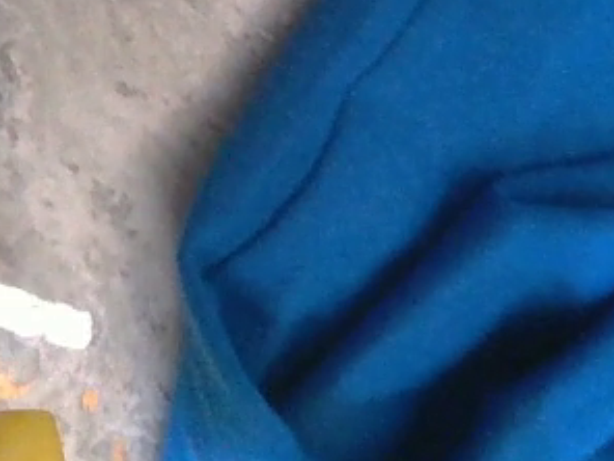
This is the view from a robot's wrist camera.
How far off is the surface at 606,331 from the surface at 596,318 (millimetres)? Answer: Looks like 3 millimetres.
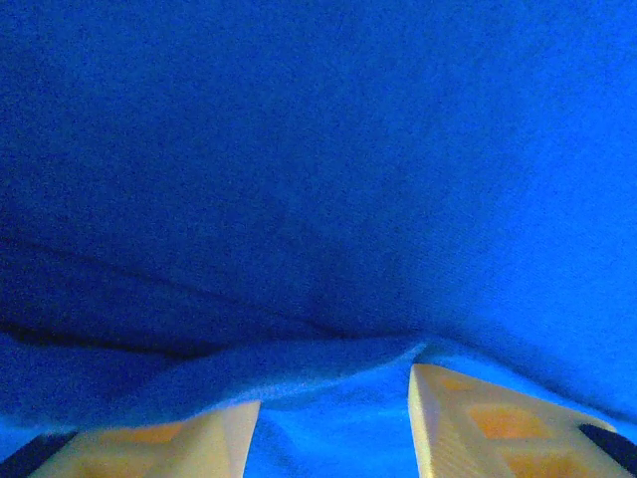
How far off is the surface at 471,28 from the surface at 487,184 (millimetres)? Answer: Looks like 27 millimetres.
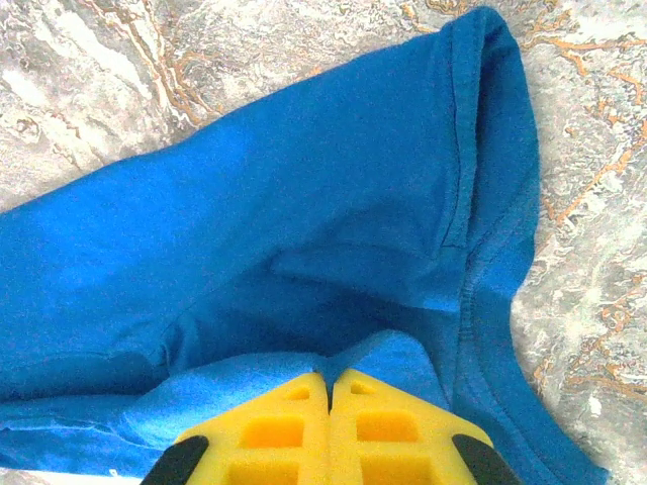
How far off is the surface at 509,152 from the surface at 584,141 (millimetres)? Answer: Looks like 26 millimetres.
